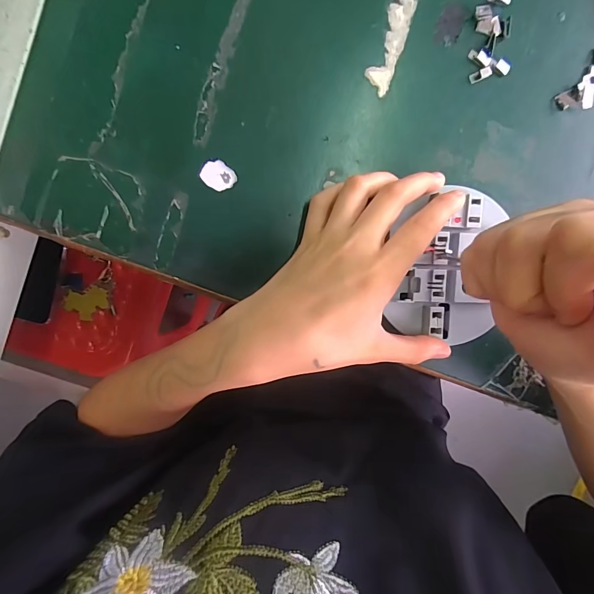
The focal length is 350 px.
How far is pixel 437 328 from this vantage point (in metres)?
0.23

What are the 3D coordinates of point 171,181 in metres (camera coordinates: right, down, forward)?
(-0.079, -0.072, 0.223)

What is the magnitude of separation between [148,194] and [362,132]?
145mm

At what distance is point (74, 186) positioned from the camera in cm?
21.7

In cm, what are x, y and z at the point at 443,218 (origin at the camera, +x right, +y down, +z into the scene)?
(8.3, -4.4, 20.0)

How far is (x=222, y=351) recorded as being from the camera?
0.20 metres

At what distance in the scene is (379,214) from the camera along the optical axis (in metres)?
0.20

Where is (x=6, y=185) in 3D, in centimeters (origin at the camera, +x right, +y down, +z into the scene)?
(-17.5, -6.7, 21.4)

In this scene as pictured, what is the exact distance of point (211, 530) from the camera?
179 millimetres

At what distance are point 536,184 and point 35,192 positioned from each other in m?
0.33

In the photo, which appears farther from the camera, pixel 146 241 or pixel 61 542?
pixel 146 241

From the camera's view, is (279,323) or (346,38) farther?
(346,38)

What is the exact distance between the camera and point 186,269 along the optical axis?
229 millimetres

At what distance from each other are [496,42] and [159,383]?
12.47 inches

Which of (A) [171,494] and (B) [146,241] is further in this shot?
(B) [146,241]

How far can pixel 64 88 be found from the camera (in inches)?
8.78

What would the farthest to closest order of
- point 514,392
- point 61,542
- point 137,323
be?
point 137,323
point 514,392
point 61,542

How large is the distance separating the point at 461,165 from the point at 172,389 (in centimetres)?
24.6

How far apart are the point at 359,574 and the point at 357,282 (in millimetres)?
150

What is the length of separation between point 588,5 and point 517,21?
5.3cm

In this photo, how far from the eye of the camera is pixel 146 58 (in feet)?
0.70

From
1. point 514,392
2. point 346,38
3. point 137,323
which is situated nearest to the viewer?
point 346,38

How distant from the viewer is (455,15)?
230mm
